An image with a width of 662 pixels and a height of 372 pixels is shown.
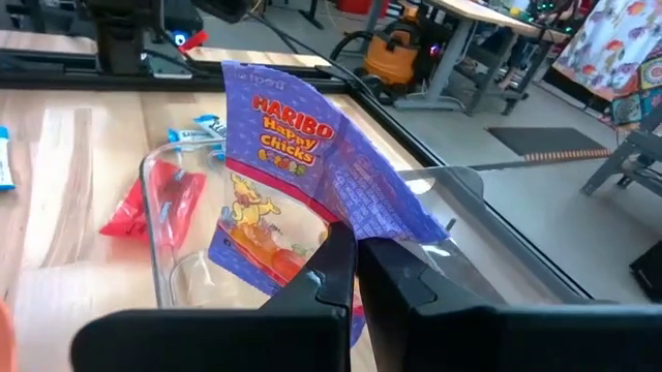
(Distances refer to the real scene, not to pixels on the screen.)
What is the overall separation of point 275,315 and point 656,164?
3313mm

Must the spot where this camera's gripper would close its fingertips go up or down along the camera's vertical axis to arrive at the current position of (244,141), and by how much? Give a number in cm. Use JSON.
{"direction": "up", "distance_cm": 3.4}

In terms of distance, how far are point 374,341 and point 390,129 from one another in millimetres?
491

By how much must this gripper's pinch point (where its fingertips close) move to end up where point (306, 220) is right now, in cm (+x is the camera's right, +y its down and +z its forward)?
(-1.9, -0.5, 1.8)

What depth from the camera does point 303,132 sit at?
0.375 ft

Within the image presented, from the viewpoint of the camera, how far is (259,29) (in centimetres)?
342.4

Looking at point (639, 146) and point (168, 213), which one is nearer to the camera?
point (168, 213)

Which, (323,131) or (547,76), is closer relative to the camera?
(323,131)

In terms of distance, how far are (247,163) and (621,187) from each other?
11.536 feet

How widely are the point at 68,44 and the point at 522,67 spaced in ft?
11.996

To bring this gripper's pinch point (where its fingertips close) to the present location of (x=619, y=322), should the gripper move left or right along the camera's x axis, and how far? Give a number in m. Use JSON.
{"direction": "right", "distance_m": 0.020}

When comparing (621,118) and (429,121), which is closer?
(429,121)

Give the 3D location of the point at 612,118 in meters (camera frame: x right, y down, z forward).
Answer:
(3.126, -0.727, 3.668)

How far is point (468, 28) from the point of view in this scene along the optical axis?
2573mm

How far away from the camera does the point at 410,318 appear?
0.061 m

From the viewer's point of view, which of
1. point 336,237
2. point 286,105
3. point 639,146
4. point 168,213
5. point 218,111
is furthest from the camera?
point 639,146

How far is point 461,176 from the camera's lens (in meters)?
0.346

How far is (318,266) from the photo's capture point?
74 mm

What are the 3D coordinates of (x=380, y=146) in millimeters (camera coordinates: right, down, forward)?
(77, -57, 508)

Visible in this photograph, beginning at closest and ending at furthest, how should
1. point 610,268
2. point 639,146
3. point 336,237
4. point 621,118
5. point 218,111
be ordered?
point 336,237
point 218,111
point 610,268
point 639,146
point 621,118

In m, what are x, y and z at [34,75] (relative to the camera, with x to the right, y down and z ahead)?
(-0.349, -0.128, 0.395)

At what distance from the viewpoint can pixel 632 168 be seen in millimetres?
2342

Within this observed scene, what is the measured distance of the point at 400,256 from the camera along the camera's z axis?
8.0 cm

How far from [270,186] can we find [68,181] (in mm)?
285

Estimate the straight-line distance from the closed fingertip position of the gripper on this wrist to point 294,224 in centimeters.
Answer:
3.1

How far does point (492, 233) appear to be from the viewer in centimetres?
36.3

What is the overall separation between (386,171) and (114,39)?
459 mm
